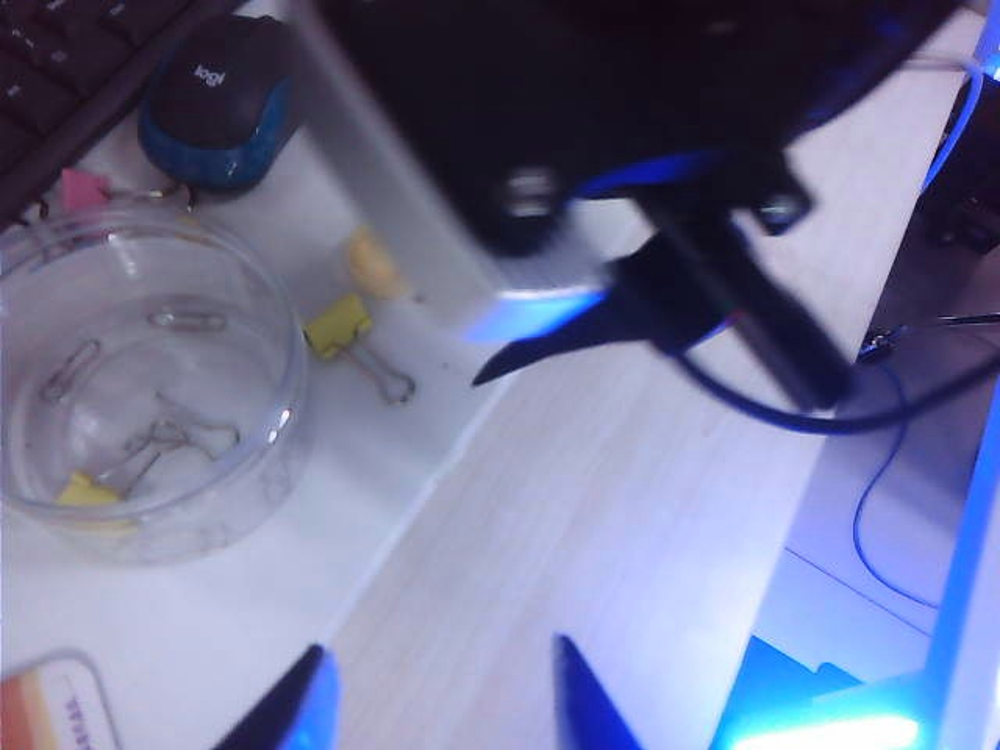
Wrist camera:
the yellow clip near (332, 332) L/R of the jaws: left
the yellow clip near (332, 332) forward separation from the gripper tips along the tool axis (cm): 18.8
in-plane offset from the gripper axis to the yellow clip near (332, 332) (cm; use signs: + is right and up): -6.4, -4.1
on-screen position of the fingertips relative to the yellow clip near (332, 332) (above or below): below
